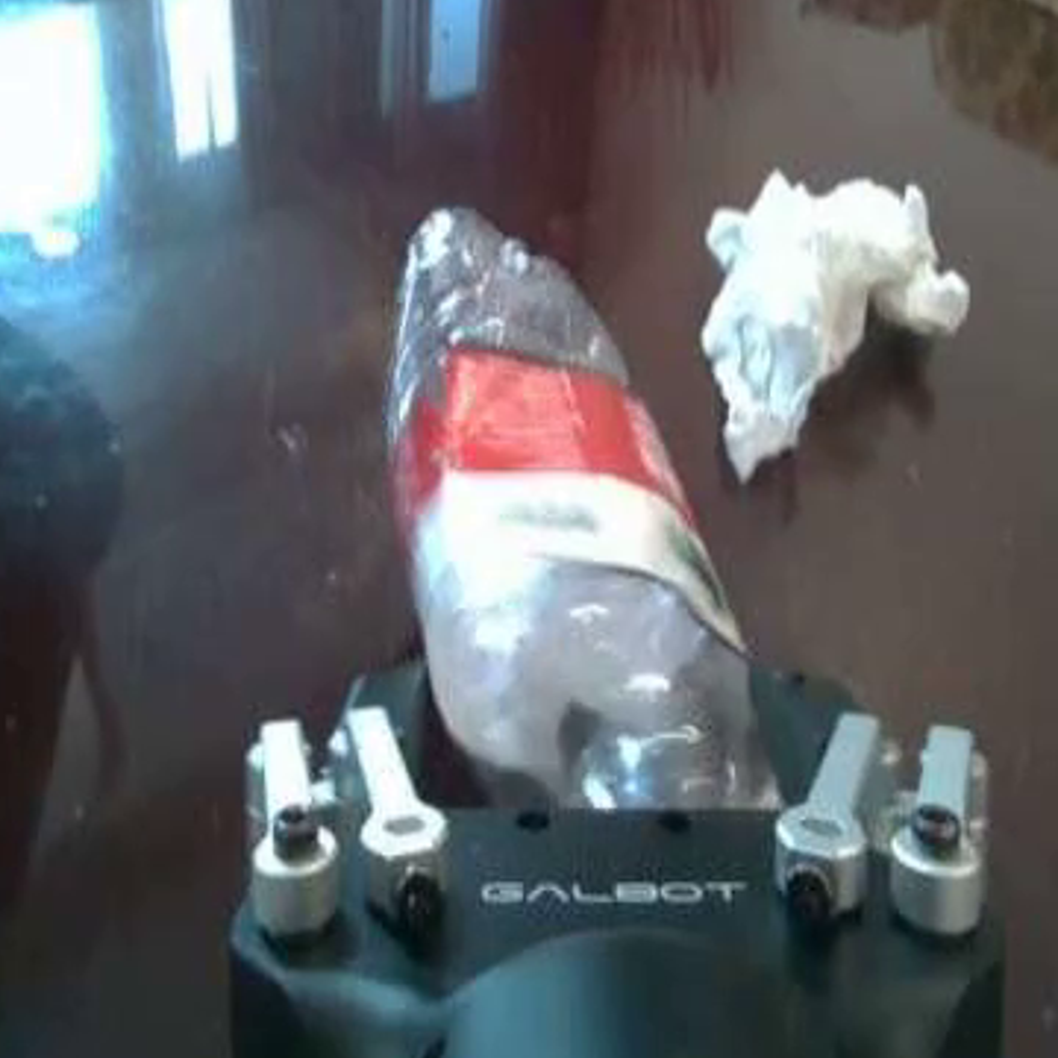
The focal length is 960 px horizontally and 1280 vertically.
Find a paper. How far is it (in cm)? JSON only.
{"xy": [812, 263], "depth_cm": 30.0}
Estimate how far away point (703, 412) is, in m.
0.310
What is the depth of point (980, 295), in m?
0.392
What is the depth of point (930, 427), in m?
0.324
